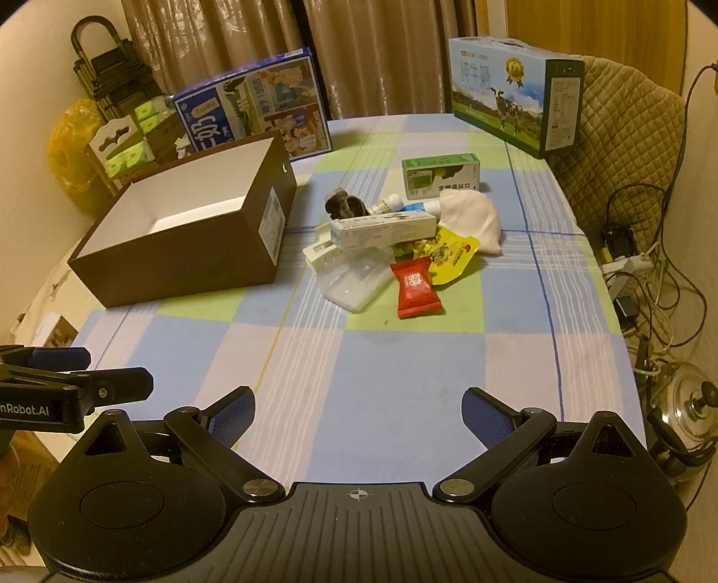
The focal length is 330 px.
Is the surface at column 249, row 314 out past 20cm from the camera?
Yes.

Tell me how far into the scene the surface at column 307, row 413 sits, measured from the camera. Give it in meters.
0.302m.

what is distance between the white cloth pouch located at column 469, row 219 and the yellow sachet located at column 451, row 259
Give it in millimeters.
60mm.

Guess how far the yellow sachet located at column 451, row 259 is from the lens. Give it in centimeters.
38.3cm.

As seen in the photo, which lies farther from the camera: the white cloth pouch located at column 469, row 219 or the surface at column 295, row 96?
The surface at column 295, row 96.

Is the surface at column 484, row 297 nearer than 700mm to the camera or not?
Yes.

